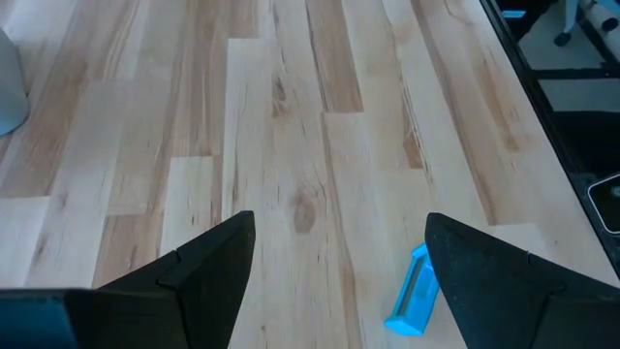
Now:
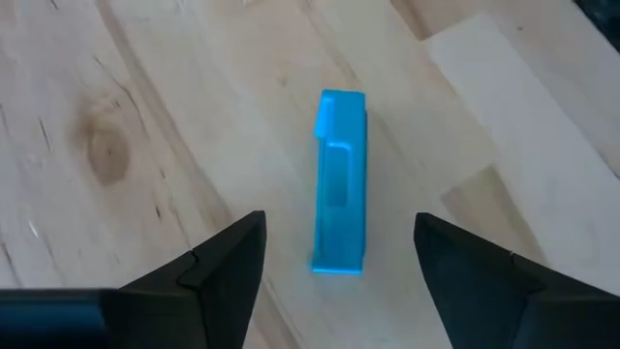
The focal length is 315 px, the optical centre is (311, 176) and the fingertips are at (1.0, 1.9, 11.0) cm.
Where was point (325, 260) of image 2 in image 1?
[406, 320]
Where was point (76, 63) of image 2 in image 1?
[304, 164]
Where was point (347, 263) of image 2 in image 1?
[415, 325]
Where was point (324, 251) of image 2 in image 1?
[406, 317]
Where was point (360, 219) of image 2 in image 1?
[429, 308]
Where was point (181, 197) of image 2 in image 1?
[332, 253]
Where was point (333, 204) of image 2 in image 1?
[418, 295]
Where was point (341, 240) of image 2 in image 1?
[416, 314]
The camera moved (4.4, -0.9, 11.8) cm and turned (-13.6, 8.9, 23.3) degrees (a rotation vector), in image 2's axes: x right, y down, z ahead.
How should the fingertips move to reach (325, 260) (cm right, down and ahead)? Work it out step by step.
In image 1: (406, 320)
Lens distortion: small
Without the rotation = (406, 320) rotated by (13.6, -8.9, -23.3) degrees = (381, 201)
Parallax in y = 201 − 260 = -59 px
Pixels from centre = 201 − 176 = 25 px
Depth = (focal length × move down − pixels from centre × move ahead) / parallax = (315 × (-0.9) − 25 × 11.8) / (-59) = (-283.5 − 295) / (-59) = -578.5 / (-59) = 9.8 cm
Right of the camera = (x − centre x) × depth / focal length = (325 − 311) × 9.8 / 315 = 0.4 cm
Down from the camera = (y − centre y) × depth / focal length = (260 − 176) × 9.8 / 315 = 2.6 cm
Offset = (right, down, depth) − fingertips = (0.4, 2.6, 9.8) − (1.0, 1.9, 11.0) = (-0.6, 0.7, -1.2) cm
Between the fingers? yes
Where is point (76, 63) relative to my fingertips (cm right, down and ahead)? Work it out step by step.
In image 1: (304, 164)
Lens distortion: small
Without the rotation = (304, 164) rotated by (13.6, -8.9, -23.3) degrees = (234, 102)
Parallax in x = 234 − 76 = 158 px
Pixels from centre = 234 − 311 = -77 px
Depth = (focal length × move right − pixels from centre × move ahead) / parallax = (315 × 4.4 − (-77) × 11.8) / 158 = (1386 − (-908.6)) / 158 = 2294.6 / 158 = 14.5 cm
Right of the camera ≈ -11.0 cm
Down from the camera ≈ -5.3 cm
Offset = (right, down, depth) − fingertips = (-11.0, -5.3, 14.5) − (1.0, 1.9, 11.0) = (-12.0, -7.2, 3.5) cm
Between the fingers? no
